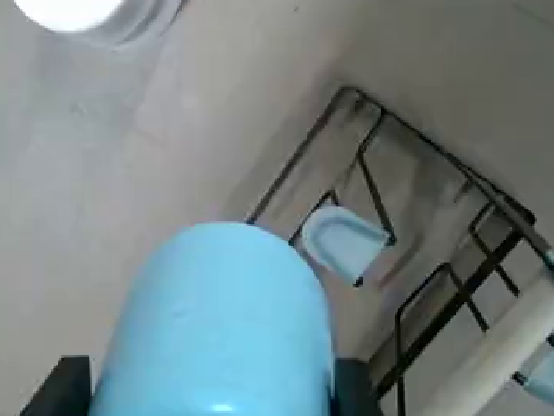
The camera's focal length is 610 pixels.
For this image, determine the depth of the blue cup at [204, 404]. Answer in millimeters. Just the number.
120
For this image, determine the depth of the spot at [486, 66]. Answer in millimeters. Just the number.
334
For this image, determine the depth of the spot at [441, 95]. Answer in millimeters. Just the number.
339
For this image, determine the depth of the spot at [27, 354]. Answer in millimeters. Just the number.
383
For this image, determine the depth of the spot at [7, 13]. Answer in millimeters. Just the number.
326
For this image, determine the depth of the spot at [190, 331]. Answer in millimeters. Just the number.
138
